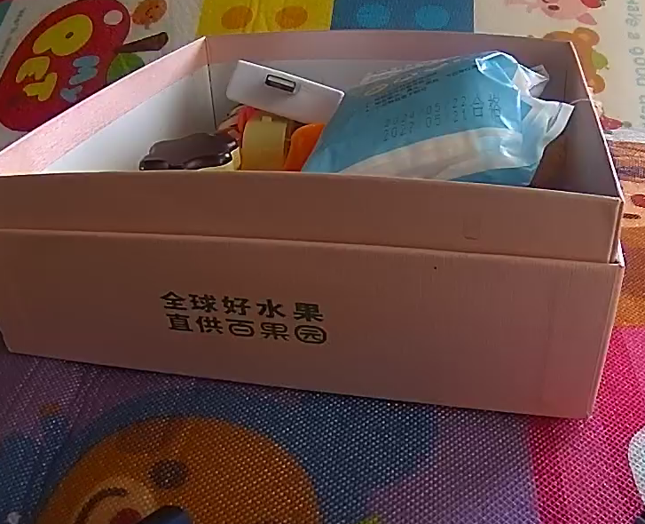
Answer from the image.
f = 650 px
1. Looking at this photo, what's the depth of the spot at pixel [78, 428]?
7.4 inches
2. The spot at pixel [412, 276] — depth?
6.4 inches
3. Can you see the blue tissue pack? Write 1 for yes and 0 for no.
1
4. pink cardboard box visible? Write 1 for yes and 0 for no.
1
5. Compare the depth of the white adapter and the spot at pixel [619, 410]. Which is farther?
the white adapter
